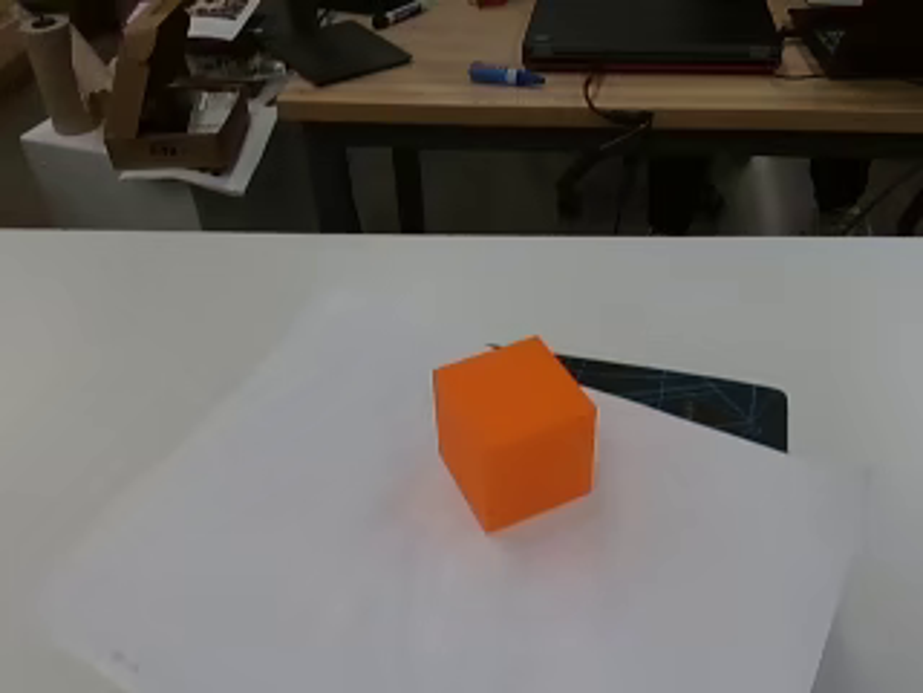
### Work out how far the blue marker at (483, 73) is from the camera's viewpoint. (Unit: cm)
about 125.1 centimetres

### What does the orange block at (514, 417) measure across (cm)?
about 6.8 centimetres

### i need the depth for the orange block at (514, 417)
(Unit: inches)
about 13.4 inches

